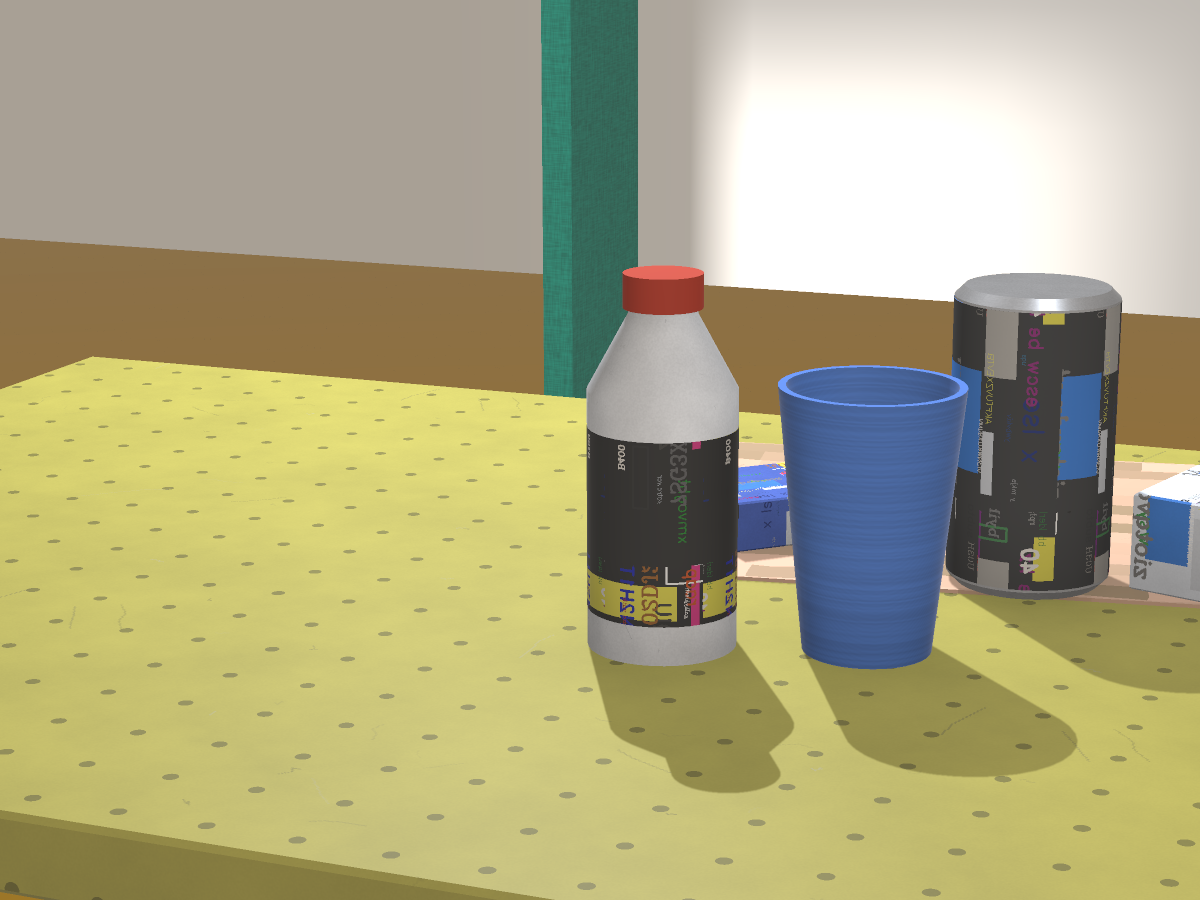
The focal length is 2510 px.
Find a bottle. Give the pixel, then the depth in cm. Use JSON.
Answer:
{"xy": [662, 481], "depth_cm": 91.2}

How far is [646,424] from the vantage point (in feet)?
2.977

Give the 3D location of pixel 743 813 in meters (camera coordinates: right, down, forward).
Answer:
(0.045, 0.115, 0.791)

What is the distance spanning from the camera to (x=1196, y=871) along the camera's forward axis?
747mm

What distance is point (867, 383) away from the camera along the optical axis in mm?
956

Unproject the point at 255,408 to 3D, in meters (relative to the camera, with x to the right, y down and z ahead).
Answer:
(-0.184, -0.022, 1.338)

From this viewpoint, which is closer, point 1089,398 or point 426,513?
point 1089,398

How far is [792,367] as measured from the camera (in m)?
5.020

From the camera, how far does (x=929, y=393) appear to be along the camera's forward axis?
945mm

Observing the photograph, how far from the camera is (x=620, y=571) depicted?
0.925m

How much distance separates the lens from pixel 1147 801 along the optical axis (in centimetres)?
80.0

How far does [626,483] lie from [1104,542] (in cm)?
21.5

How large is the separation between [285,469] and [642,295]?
0.351m

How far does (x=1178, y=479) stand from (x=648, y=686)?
26.0 cm

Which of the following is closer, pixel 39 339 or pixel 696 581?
pixel 696 581

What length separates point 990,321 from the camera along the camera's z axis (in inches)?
38.53

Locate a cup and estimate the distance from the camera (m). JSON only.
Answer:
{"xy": [870, 507], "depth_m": 0.903}

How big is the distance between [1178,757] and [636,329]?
0.245 m
